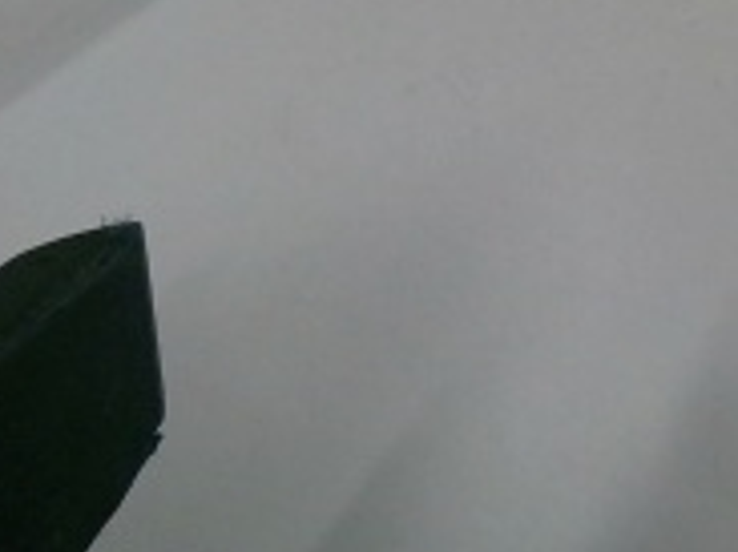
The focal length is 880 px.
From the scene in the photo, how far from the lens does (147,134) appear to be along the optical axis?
17.7cm

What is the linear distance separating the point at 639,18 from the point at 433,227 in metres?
0.082

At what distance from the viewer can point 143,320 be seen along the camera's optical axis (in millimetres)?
84

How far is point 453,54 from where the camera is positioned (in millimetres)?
192

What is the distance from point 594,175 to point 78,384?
121 mm

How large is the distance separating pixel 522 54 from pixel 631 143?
34mm

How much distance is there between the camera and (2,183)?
6.71 inches

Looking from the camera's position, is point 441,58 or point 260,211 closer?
point 260,211

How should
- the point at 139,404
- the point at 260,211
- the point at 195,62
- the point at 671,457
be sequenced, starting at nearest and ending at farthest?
1. the point at 139,404
2. the point at 671,457
3. the point at 260,211
4. the point at 195,62

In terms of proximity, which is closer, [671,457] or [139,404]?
[139,404]

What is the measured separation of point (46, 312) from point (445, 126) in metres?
0.119

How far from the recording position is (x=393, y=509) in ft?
0.446

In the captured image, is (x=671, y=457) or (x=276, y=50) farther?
(x=276, y=50)

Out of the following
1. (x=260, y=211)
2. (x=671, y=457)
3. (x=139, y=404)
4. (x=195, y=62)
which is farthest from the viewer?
(x=195, y=62)

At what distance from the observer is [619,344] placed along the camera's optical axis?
15.1 cm

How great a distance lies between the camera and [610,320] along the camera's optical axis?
154 mm

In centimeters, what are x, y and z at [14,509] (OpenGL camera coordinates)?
(-2.6, -1.7, -7.2)

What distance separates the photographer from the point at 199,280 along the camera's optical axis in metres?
0.159

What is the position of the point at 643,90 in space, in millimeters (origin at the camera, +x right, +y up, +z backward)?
(61, 41, -187)

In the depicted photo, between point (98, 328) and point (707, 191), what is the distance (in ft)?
0.430

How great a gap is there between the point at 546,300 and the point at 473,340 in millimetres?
16

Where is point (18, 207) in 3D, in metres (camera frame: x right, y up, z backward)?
(-0.062, 0.013, -0.167)

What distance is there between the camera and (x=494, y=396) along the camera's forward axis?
146 mm
